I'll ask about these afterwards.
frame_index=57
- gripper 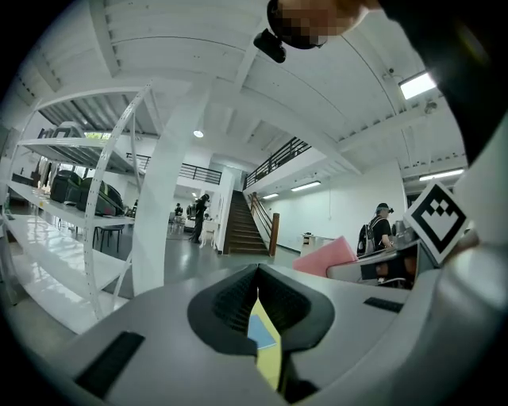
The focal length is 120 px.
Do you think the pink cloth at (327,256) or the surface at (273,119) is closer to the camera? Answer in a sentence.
The pink cloth at (327,256) is nearer.
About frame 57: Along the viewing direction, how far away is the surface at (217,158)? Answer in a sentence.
It's roughly 5.97 meters from the lens.
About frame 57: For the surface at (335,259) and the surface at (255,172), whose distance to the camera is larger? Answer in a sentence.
My answer is the surface at (255,172).
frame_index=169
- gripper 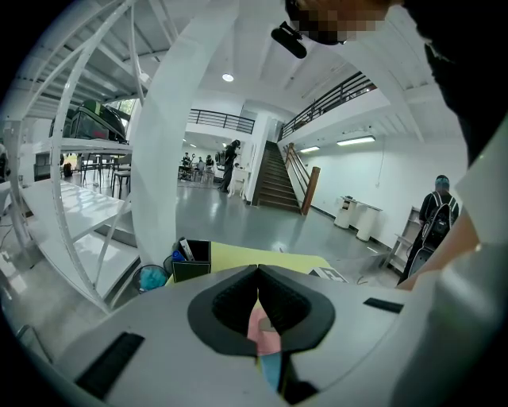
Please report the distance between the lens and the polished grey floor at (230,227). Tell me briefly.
Roughly 1.55 meters.
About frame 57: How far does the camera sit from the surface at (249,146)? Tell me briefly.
5.89 meters from the camera.
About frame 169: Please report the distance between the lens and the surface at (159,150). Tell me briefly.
0.54 meters, roughly.
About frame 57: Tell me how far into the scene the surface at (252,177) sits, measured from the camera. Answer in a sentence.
That's 5.99 meters.
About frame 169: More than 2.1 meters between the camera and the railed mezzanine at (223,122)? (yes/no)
yes
